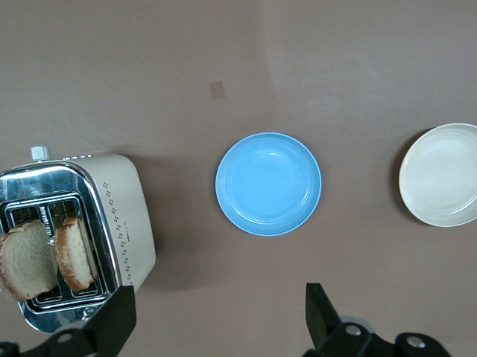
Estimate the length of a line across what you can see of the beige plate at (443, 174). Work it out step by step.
Actual size ≈ 19.0 cm
Opposite edges: (437, 127), (437, 226)
Size in pixels = 226 - 127 = 99 px
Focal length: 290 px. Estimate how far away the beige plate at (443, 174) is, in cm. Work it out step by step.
Distance from the camera = focal length * actual size / size in pixels = 290 * 19.0 / 99 = 55.7 cm
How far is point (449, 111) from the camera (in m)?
0.543
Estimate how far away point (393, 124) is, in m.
0.548
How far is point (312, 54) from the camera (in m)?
0.529
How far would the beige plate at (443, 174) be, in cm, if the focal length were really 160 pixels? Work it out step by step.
Distance from the camera = focal length * actual size / size in pixels = 160 * 19.0 / 99 = 30.7 cm
